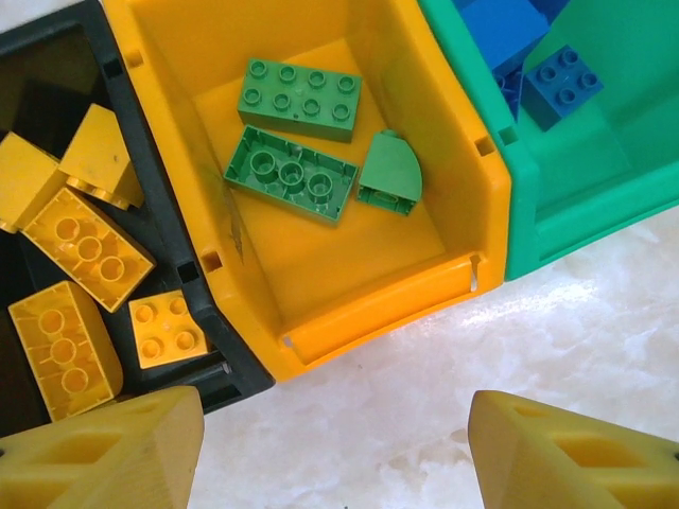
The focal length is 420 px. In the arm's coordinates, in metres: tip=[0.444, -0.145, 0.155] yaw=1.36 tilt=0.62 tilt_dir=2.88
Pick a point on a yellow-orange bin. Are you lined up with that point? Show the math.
Yellow-orange bin: pixel (308, 288)
Where the gripper would land if lowered straight down: (326, 367)
Error right in the picture ≈ -0.010 m
Error up in the picture ≈ 0.040 m
Picture right, in the arm's axes = (cos(yaw), sin(yaw)) = (cos(1.36), sin(1.36)) = (0.209, 0.978)
Picture up, in the arm's axes = (-sin(yaw), cos(yaw)) = (-0.978, 0.209)
Move = error right × picture right + error up × picture up = -0.010 × (0.209, 0.978) + 0.040 × (-0.978, 0.209) = (-0.041, -0.001) m
Goal = tip + move = (0.444, -0.145) + (-0.041, -0.001) = (0.403, -0.146) m
Distance to move = √((-0.041)² + (-0.001)²) = 0.041 m
Lined up (within 0.02 m)? 0.041 ≥ 0.02, so no
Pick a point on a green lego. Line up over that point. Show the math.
Green lego: pixel (286, 98)
Where the gripper would land if lowered straight down: (326, 367)
Error right in the picture ≈ -0.023 m
Error up in the picture ≈ 0.139 m
Picture right, in the arm's axes = (cos(yaw), sin(yaw)) = (cos(1.36), sin(1.36)) = (0.209, 0.978)
Picture up, in the arm's axes = (-sin(yaw), cos(yaw)) = (-0.978, 0.209)
Move = error right × picture right + error up × picture up = -0.023 × (0.209, 0.978) + 0.139 × (-0.978, 0.209) = (-0.141, 0.007) m
Goal = tip + move = (0.444, -0.145) + (-0.141, 0.007) = (0.303, -0.138) m
Distance to move = √((-0.141)² + 0.007²) = 0.141 m
Lined up before moving (within 0.02 m)? 0.141 ≥ 0.02, so no
